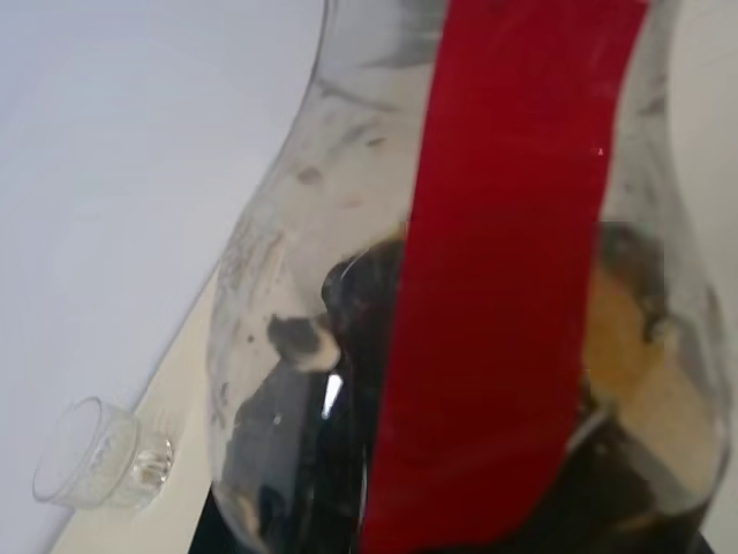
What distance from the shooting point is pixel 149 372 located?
0.496 m

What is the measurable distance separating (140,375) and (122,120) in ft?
0.886

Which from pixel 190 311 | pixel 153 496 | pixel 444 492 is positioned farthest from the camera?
pixel 190 311

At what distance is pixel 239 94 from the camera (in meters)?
0.561

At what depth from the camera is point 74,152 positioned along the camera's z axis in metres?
0.439

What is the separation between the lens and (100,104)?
45.6 centimetres

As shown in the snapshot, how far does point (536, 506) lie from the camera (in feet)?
0.191

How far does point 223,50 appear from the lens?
548mm

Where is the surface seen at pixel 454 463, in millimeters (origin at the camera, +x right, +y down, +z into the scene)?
(13, 28, 70)

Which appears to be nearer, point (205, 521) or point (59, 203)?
point (205, 521)

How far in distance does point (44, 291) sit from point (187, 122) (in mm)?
234

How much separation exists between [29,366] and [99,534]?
163 millimetres

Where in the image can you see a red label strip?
(507, 278)

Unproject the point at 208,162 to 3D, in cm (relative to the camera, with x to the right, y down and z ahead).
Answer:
(-19.1, -13.9, 53.7)

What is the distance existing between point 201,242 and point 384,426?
502 millimetres

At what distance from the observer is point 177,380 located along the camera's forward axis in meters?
0.459

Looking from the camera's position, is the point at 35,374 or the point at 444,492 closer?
the point at 444,492

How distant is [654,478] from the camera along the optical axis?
8.5 centimetres
